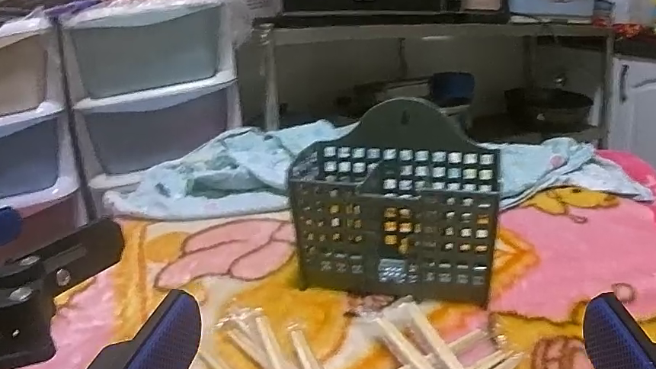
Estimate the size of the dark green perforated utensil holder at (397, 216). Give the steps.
Actual size ≈ 17.5 cm
Edges: (287, 189), (499, 208)
Size in pixels = √((499 - 287)² + (208 - 189)²) = 213 px
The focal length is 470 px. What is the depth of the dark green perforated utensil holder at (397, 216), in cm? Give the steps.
Depth = focal length × actual size / size in pixels = 470 × 17.5 / 213 = 38.6 cm
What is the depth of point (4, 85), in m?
0.658
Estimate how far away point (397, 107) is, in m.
0.424
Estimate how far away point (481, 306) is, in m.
0.386
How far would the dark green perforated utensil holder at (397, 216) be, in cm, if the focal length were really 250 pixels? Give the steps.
Depth = focal length × actual size / size in pixels = 250 × 17.5 / 213 = 20.5 cm
